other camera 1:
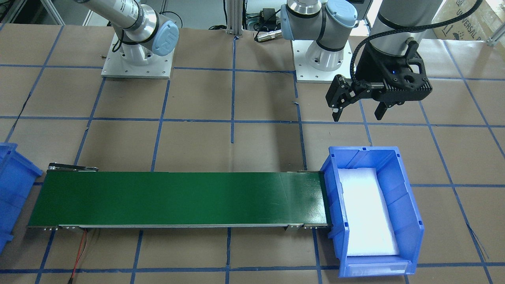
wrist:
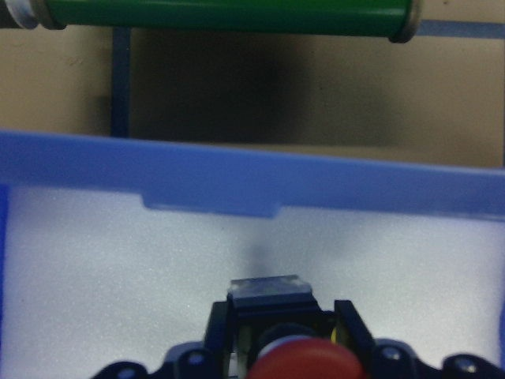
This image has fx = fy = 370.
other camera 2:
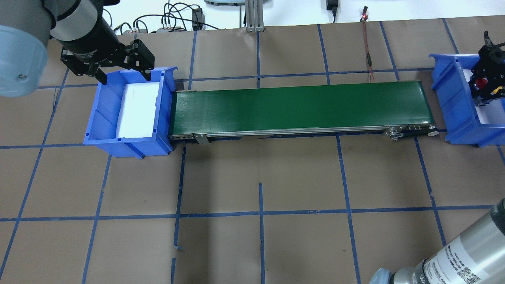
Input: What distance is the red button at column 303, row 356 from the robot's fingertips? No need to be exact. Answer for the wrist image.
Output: 4 cm.
